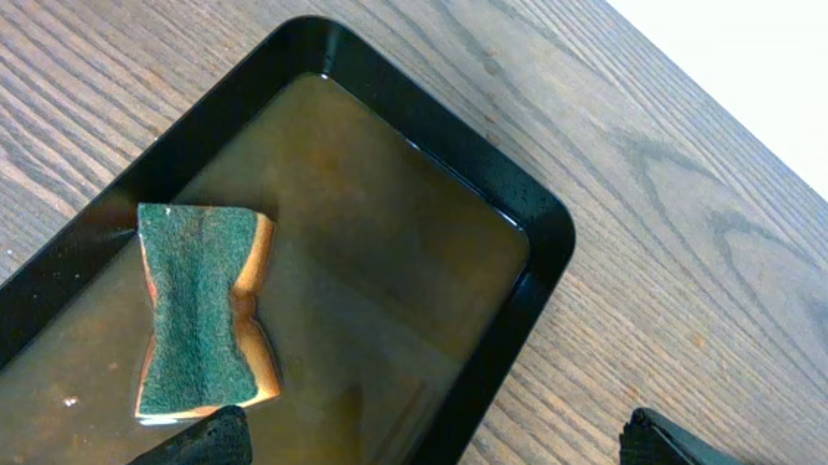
> The sponge: how far in front of the fingers, along the direction the hand points? A rough figure will do.
Looks like 8 centimeters.
> Where is the sponge left-right relative to the gripper fingers, and how far? A rough figure will do.
It's 9 centimeters to the left.
